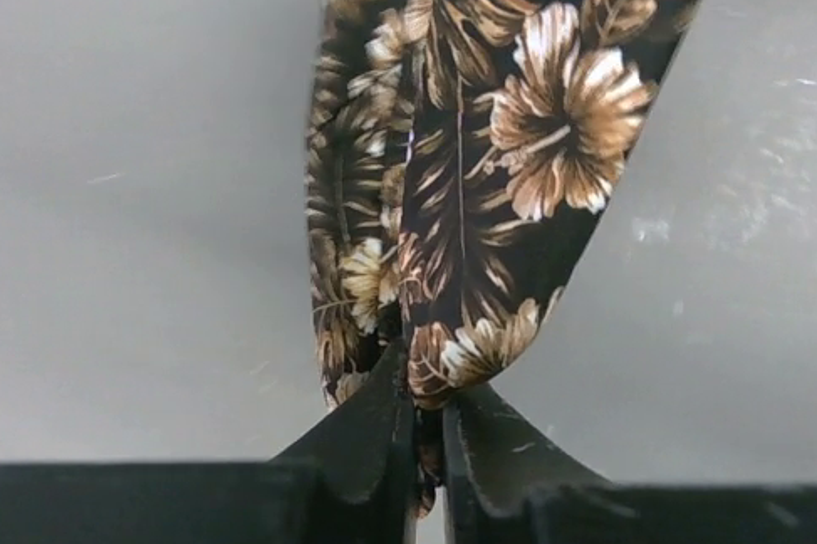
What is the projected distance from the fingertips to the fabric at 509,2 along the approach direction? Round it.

about 2 centimeters

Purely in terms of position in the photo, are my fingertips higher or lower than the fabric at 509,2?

lower

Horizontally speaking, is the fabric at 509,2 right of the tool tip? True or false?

true

